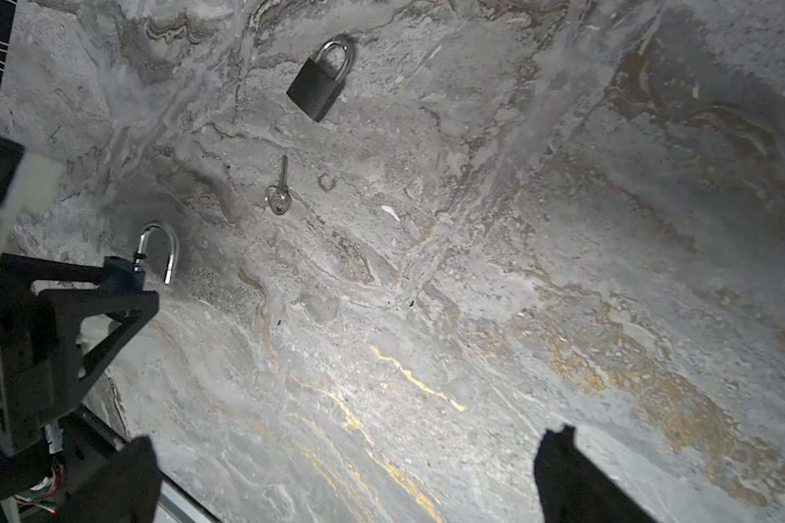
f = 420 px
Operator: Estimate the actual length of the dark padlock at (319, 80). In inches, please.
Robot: 2.2 inches
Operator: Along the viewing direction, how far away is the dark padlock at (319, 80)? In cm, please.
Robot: 27.8 centimeters
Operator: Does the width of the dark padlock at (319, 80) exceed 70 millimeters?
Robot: no
